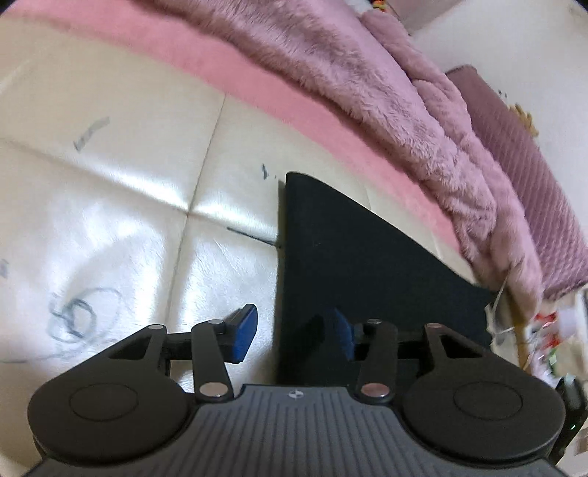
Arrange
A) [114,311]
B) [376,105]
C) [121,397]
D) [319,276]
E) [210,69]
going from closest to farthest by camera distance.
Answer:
[121,397] → [114,311] → [319,276] → [210,69] → [376,105]

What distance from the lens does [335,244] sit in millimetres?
220

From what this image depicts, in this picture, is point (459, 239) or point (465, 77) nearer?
point (459, 239)

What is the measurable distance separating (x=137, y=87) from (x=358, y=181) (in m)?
0.278

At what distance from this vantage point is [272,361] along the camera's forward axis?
16.2 cm

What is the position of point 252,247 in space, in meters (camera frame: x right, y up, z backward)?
(-0.030, -0.002, -0.192)

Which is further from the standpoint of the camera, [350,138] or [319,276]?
[350,138]

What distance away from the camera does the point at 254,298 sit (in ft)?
0.578

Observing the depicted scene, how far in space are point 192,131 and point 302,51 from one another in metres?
0.212

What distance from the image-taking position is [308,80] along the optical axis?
1.045 ft

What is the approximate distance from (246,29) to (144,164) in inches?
9.29

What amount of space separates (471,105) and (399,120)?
1801 mm

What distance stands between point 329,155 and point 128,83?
0.240 m

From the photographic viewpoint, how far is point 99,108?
145mm

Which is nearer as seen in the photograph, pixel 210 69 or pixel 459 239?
pixel 210 69

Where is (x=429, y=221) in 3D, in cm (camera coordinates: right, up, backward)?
(25.5, 4.5, -46.9)

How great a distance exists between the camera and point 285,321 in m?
0.170

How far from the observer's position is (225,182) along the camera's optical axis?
0.648 feet

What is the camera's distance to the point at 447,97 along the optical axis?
96.0cm

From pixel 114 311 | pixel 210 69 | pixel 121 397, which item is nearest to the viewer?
pixel 121 397

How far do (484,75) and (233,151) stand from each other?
2.605 m

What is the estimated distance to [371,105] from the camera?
0.355m

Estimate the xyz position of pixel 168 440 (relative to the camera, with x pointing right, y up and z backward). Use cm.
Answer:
(-2.5, -3.9, -4.0)
